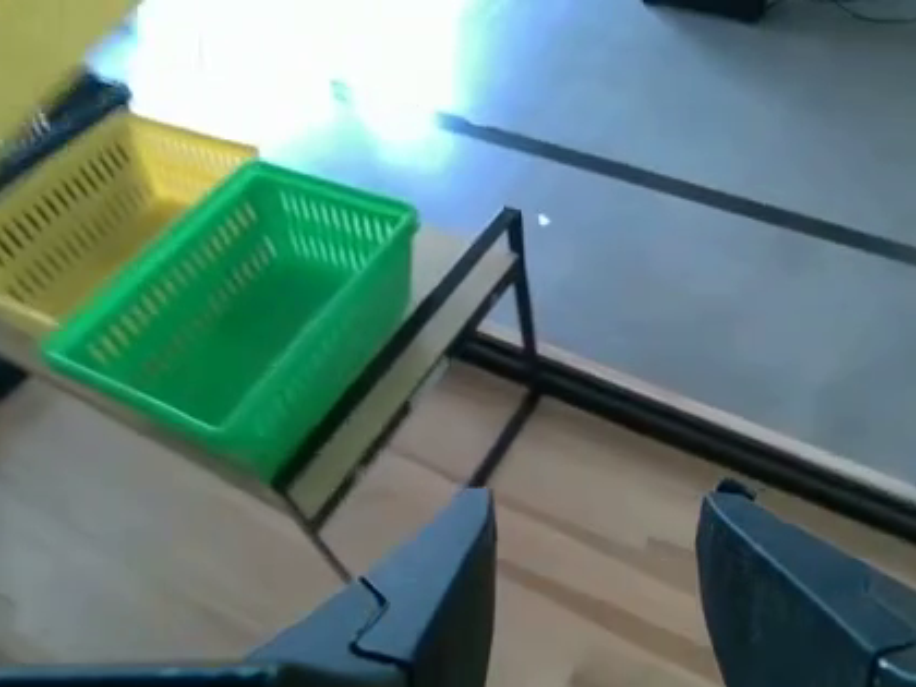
Q: Is more or less of the yellow basket at pixel (33, 251) found on the photo's left half than on its right half?
A: more
Q: In standard image coordinates, is the x value of the yellow basket at pixel (33, 251) greater than half the image width?
A: no
